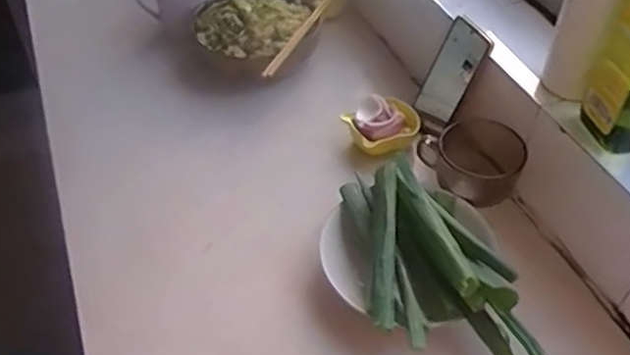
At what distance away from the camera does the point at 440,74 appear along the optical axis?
83.0 cm

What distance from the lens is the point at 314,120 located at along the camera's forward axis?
88.6cm

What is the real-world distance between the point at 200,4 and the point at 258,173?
32.3cm

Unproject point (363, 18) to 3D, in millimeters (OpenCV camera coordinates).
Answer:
(85, -278, 1067)

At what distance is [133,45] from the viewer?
3.264 feet

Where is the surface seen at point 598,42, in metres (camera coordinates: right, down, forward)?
(0.298, -0.142, 0.644)

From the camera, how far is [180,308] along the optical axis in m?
0.682

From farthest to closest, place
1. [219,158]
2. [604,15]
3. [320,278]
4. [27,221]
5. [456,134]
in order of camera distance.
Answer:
[27,221] → [219,158] → [456,134] → [320,278] → [604,15]

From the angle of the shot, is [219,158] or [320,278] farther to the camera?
[219,158]

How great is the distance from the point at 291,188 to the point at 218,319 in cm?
21.8

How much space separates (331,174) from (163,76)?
1.107 feet

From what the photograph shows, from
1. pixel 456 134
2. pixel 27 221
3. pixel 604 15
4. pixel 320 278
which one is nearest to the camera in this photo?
pixel 604 15

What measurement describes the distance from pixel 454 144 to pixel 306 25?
0.308 m

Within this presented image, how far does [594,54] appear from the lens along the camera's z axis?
654mm

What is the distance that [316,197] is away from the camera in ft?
2.633

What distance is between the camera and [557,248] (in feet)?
2.385

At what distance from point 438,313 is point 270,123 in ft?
1.317

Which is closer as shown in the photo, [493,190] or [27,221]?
[493,190]

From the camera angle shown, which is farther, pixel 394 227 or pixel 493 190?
pixel 493 190

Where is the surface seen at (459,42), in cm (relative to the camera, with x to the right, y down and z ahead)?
(18.8, -17.6, 79.6)

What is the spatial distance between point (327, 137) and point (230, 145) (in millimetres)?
143

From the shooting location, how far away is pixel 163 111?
923 millimetres

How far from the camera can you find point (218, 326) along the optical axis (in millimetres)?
668
